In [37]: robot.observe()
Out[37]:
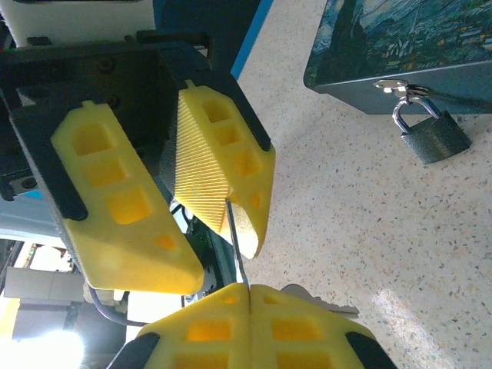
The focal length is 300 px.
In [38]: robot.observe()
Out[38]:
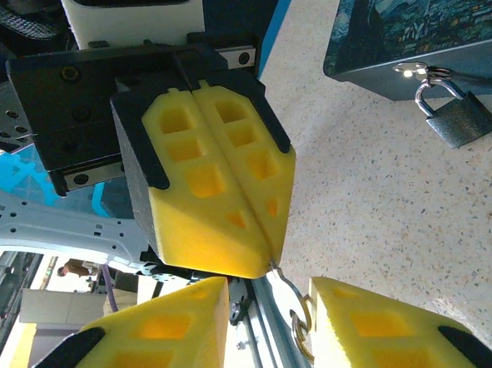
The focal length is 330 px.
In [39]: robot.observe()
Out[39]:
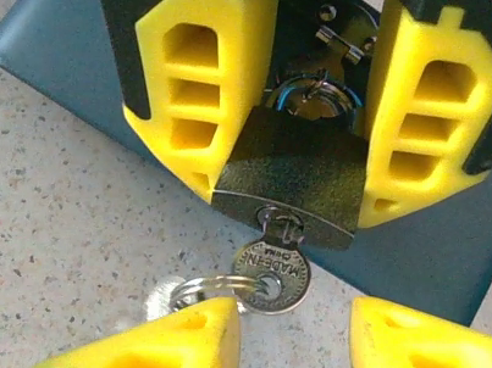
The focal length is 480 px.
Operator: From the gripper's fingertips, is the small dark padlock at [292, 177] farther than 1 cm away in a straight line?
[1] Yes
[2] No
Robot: [1]
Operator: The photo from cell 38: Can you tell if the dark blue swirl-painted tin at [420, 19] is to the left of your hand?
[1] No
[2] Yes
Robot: [1]
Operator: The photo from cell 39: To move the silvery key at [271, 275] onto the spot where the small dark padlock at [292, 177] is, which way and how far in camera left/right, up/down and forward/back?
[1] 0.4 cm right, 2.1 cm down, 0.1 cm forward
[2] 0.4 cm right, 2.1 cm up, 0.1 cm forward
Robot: [2]
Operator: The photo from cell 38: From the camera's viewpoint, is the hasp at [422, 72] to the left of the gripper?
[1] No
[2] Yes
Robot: [1]
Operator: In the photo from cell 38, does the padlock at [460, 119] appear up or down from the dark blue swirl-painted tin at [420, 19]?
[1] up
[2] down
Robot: [2]
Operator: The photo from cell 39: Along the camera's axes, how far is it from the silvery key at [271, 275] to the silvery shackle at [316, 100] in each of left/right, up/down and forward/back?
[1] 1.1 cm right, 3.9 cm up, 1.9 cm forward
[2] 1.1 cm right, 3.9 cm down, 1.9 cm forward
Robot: [1]
